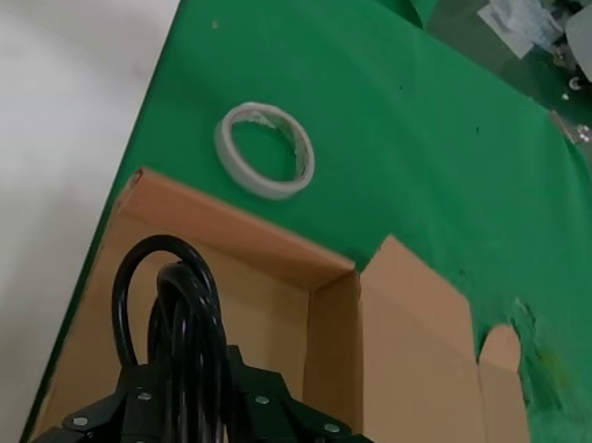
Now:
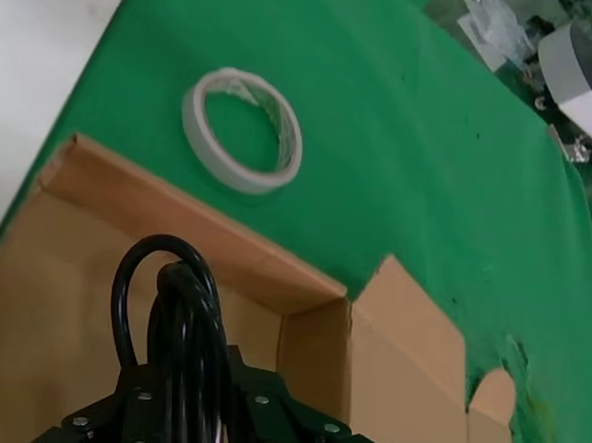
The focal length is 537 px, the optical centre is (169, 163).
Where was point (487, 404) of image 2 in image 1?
[495, 354]
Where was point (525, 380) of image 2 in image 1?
[533, 336]
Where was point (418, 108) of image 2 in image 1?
[417, 113]
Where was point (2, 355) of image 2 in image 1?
[106, 327]
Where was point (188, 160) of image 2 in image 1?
[224, 178]
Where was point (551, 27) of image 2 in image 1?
[578, 6]
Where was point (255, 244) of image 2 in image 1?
[279, 235]
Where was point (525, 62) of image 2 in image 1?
[554, 44]
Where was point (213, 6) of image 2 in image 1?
[231, 52]
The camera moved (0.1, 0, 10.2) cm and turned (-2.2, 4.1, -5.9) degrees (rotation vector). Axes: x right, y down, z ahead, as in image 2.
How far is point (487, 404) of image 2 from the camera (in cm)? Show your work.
In image 1: (495, 354)
Lens distortion: small
Corrected for the turn = (495, 354) rotated by (2.2, -4.1, 5.9) degrees = (422, 353)
Parallax in x = 422 - 487 = -65 px
Pixels from centre = 422 - 169 = 253 px
Depth = (focal length * move right - pixels from centre * move ahead) / parallax = (537 * 0.1 - 253 * 10.2) / (-65) = (53.7 - 2580.6) / (-65) = -2526.9 / (-65) = 38.9 cm
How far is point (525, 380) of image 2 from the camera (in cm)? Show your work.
In image 1: (533, 336)
Lens distortion: too large to triangulate
Estimated depth ≈ 43.9 cm
